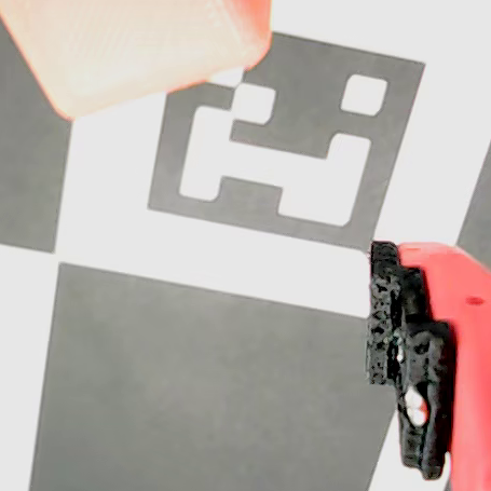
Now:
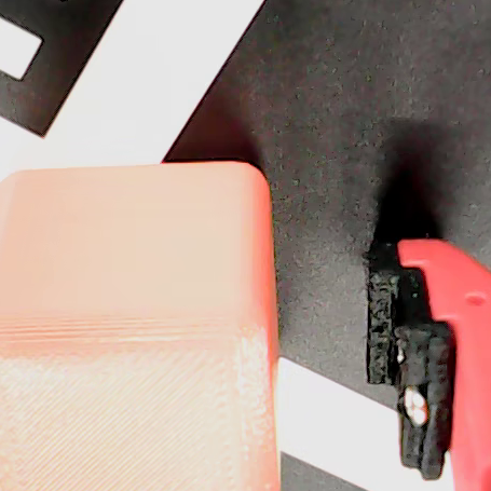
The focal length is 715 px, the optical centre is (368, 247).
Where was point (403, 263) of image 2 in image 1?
on the gripper
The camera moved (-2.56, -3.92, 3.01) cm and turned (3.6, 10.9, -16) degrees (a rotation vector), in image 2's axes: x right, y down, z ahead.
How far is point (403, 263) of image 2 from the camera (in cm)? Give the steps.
Match in image 1: it moves with the camera, so can't triangulate
Depth ~ 12.7 cm
